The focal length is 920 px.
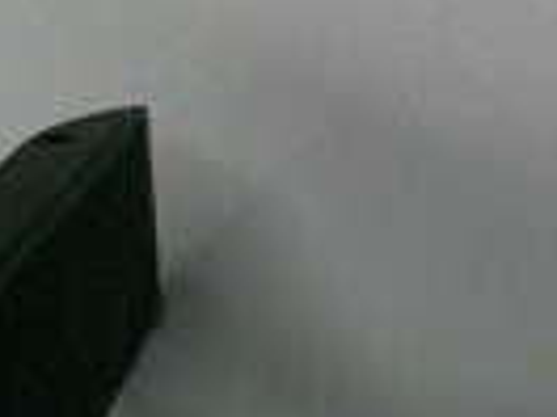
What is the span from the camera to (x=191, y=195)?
11.1 centimetres

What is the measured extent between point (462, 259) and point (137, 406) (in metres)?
0.04

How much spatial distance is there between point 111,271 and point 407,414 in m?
0.04

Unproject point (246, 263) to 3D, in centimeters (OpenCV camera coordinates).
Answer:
(-0.3, 0.6, 10.7)

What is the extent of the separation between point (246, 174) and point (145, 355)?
0.076 feet

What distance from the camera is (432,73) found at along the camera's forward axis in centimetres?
11.4

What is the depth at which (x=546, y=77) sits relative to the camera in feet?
0.36

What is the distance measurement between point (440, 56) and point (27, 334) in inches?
2.62

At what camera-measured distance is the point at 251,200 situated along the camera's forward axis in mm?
110

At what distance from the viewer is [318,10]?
0.392 ft

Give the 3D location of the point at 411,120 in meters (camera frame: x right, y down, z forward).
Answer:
(0.016, -0.011, 0.112)

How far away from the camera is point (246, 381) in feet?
0.34

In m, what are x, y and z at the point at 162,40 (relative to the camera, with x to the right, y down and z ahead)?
(-0.015, -0.022, 0.121)

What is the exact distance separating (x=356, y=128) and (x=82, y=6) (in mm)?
41

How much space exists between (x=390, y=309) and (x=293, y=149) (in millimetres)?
23

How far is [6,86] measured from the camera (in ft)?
0.40

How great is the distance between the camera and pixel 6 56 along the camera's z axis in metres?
0.12

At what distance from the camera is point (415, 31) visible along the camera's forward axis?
0.381 ft
